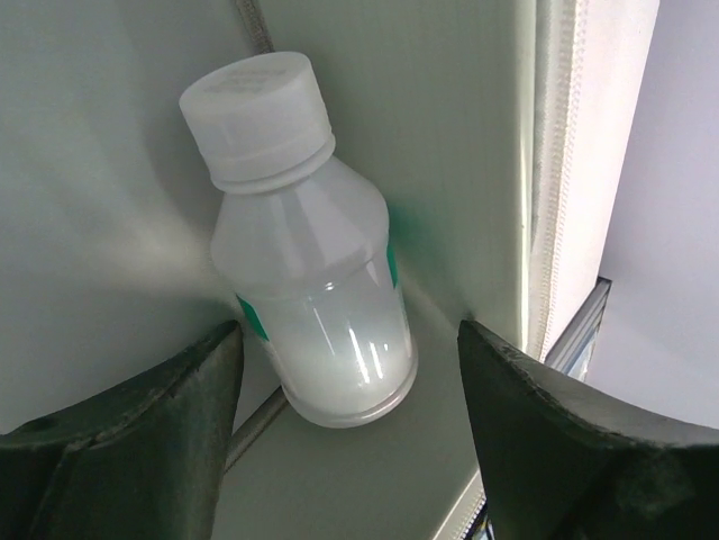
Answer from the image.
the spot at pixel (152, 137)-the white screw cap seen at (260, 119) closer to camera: white screw cap seen at (260, 119)
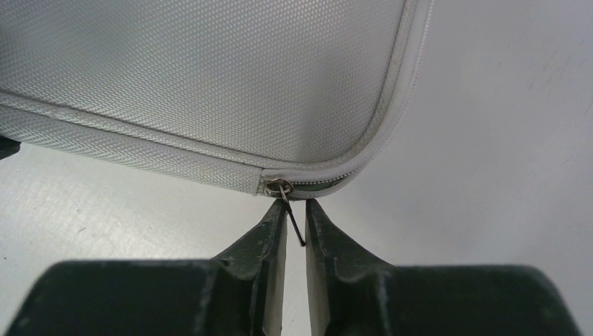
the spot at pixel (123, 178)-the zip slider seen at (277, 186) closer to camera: zip slider seen at (277, 186)
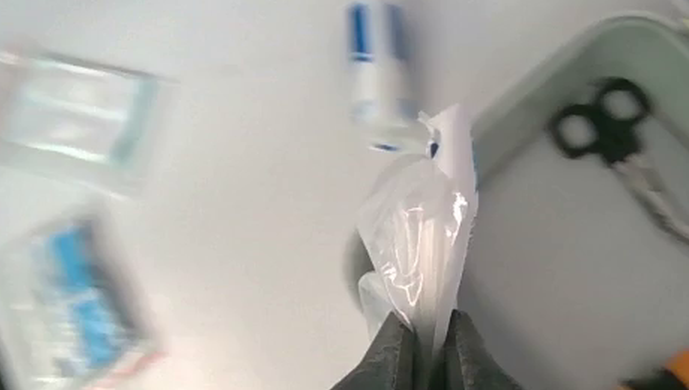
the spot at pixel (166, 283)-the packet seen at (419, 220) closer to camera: packet seen at (419, 220)
